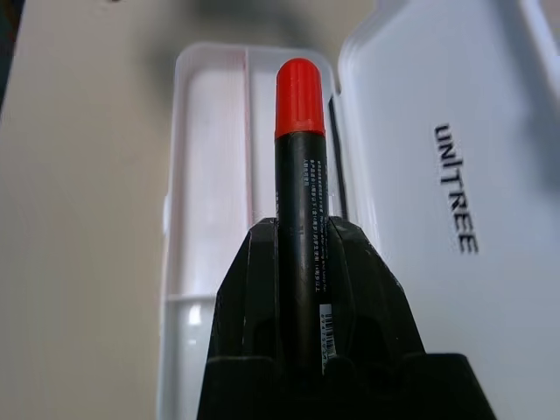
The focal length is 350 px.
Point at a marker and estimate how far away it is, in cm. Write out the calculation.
Pixel: (300, 143)
Edges: (277, 218), (327, 216)
Apparent size = sqrt((327 - 277)^2 + (218 - 216)^2) = 50 px
Real size ≈ 1.6 cm
Distance = focal length * real size / apparent size = 350 * 1.6 / 50 = 11.2 cm
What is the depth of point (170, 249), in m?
0.16
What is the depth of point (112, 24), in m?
0.20
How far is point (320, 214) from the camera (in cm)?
11.3
